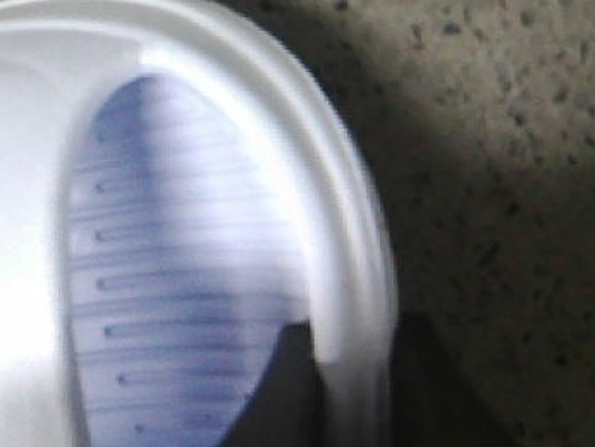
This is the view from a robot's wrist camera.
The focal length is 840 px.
Prompt: Can you tell how far the spot at (490, 344) is from the camera? In inches, please. No need to be exact. Leave out the unit.
Response: 5

Prompt: please estimate depth for the spot at (62, 270)
In inches, please. No need to be exact. Leave out the unit.
Response: 5

Prompt: For the log: distance between the spot at (4, 444) and the spot at (42, 294)? In inches, please. No need to be exact. Leave out the unit.
Response: 1

Prompt: Could you estimate how far the spot at (4, 444) is from the camera? In inches, please. No need to be exact. Leave out the unit.
Response: 5

Prompt: Find the distance between the spot at (183, 346) and the camera. In inches, please. No need to be exact. Leave out the unit.
Response: 6

